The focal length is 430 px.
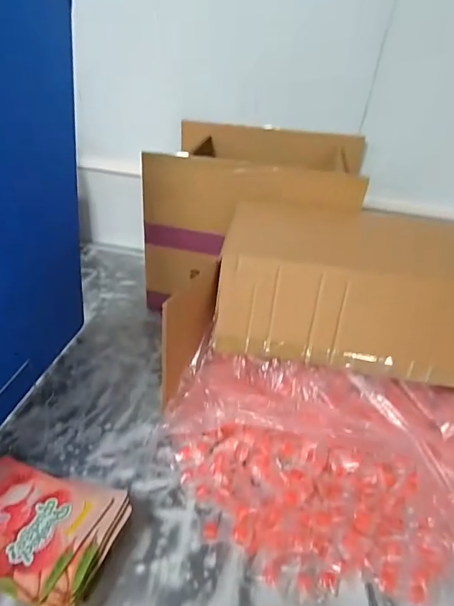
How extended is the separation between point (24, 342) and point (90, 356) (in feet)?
0.612

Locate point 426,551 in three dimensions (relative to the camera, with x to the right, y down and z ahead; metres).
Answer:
(0.275, 0.345, 0.572)

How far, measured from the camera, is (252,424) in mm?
607

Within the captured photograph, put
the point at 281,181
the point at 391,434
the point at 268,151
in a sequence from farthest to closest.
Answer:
the point at 268,151
the point at 281,181
the point at 391,434

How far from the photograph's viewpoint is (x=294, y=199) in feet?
2.825

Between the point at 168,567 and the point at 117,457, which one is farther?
the point at 117,457

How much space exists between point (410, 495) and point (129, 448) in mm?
459

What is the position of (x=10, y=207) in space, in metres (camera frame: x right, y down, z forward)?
(-0.348, -0.148, 0.682)

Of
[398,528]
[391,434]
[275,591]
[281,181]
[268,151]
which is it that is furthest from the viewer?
[268,151]

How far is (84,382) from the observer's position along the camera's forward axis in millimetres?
828

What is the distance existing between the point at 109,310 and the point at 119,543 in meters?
0.608

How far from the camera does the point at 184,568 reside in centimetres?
53.3

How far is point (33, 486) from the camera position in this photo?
0.575 m

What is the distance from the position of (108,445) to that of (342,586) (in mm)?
420

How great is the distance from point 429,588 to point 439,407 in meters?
0.275

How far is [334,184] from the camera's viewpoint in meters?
0.864

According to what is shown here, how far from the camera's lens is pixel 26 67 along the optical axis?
0.660 meters

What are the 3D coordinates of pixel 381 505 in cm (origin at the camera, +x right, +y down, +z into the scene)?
(23.4, 31.0, 63.3)

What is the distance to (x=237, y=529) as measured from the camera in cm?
57.0

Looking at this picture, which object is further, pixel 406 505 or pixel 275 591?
pixel 406 505

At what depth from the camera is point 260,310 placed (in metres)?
0.692

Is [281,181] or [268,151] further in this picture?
[268,151]

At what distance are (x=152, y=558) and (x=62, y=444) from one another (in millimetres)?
262
